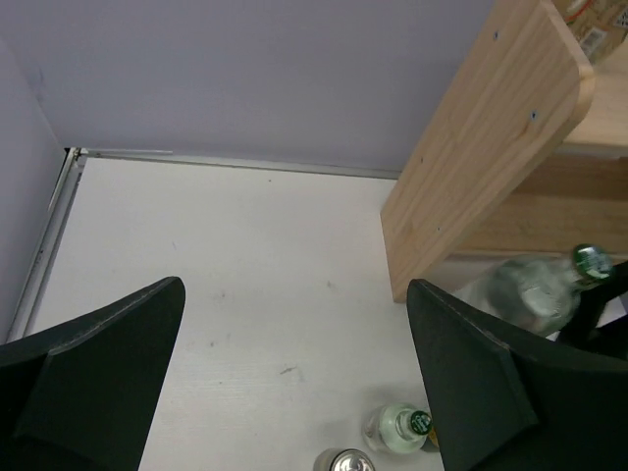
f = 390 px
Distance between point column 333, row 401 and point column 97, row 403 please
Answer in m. About 0.57 m
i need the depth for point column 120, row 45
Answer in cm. About 59 cm
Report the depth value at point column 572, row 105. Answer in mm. About 314 mm
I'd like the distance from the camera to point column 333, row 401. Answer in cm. About 61 cm
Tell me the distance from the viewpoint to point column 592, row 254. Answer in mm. About 293 mm
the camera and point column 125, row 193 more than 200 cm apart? No
